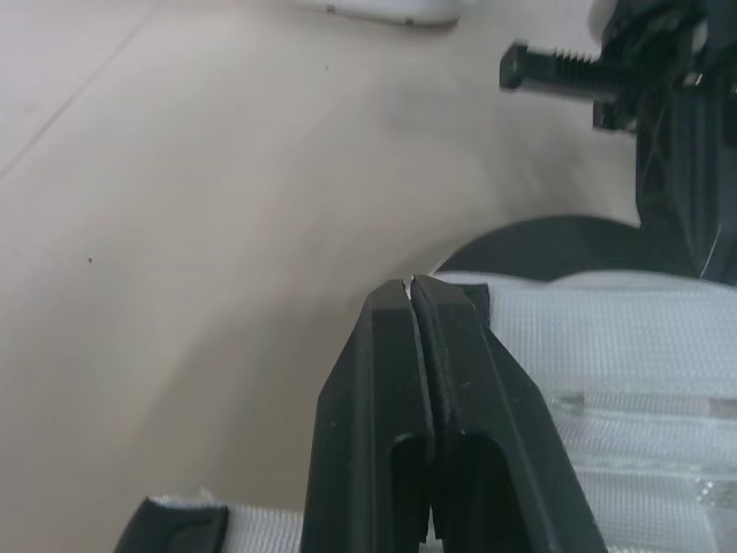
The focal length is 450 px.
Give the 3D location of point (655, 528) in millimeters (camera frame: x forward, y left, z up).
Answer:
(83, -53, -48)

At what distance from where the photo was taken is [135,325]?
0.13m

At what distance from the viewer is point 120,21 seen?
0.23 meters

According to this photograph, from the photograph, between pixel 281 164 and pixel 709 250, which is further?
pixel 281 164

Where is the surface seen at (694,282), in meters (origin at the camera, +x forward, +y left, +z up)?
(0.099, -0.071, -0.002)

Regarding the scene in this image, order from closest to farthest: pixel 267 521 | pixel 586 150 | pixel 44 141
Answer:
pixel 267 521 → pixel 44 141 → pixel 586 150

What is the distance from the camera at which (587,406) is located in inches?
3.50

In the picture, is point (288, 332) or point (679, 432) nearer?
point (679, 432)

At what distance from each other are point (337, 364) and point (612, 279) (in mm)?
69

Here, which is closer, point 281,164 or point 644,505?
point 644,505

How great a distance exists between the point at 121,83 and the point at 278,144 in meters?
0.08

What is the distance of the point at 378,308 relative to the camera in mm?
76

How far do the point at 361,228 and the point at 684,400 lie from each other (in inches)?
4.36

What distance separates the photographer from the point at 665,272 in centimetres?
13.0

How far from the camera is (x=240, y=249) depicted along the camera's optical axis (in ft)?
0.51

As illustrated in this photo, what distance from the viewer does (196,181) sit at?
6.73 inches

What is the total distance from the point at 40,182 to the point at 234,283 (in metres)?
0.09

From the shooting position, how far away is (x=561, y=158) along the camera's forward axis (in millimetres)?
212

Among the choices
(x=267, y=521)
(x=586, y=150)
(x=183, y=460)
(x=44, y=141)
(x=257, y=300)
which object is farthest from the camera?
(x=586, y=150)

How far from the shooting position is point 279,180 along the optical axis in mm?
177

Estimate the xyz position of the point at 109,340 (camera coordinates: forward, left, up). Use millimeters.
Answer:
(129, 75, -20)

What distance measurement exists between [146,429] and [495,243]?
12.0 cm

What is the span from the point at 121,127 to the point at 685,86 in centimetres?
20.1
